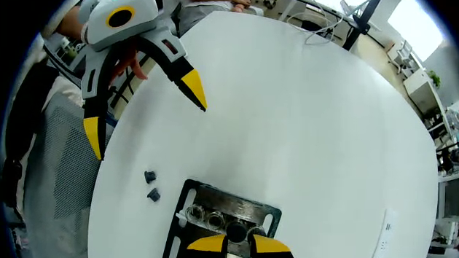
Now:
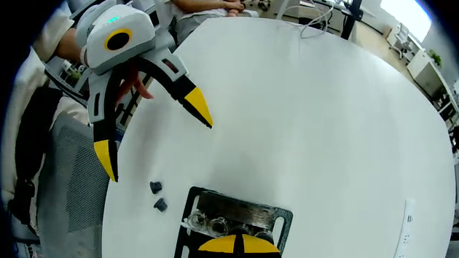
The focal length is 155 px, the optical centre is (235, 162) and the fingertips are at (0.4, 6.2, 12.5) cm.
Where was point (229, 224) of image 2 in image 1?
[225, 218]
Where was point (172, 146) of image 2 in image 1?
[167, 134]
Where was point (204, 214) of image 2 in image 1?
[201, 207]
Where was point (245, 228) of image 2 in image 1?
[240, 223]
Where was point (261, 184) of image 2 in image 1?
[254, 180]
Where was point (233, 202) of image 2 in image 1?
[228, 197]
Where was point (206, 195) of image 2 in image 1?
[203, 189]
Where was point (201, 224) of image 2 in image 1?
[197, 216]
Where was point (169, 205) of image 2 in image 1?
[162, 196]
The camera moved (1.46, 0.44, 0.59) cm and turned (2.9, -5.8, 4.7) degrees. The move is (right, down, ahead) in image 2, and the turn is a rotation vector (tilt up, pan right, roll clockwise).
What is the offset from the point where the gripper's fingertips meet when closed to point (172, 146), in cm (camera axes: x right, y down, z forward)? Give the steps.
Match in image 1: (167, 134)
Lens distortion: too large to triangulate
Depth by eye ≈ 22.2 cm
Right of the camera ≈ -9.7 cm
Down from the camera ≈ -2.4 cm
From the fingertips = (right, down, depth) - fingertips = (-9.7, -2.4, 22.2) - (0.4, 6.2, 12.5) = (-10.1, -8.6, 9.7) cm
Between the fingers? no
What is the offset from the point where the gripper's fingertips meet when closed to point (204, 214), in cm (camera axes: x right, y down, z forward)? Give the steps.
Match in image 1: (201, 207)
Lens distortion: small
With the camera's turn undone = (201, 207) rotated by (-2.9, 5.8, -4.7) degrees = (221, 217)
Disparity in x = 221 - 204 = 17 px
Pixels from centre = 221 - 235 = -14 px
Depth = (focal length · move right - pixels from centre · move ahead) / disparity = (155 · 1.46 - (-14) · 0.59) / 17 = (226.3 - (-8.26)) / 17 = 234.56 / 17 = 13.8 cm
Right of the camera ≈ -2.9 cm
Down from the camera ≈ 5.0 cm
From the fingertips = (right, down, depth) - fingertips = (-2.9, 5.0, 13.8) - (0.4, 6.2, 12.5) = (-3.3, -1.2, 1.3) cm
Between the fingers? maybe
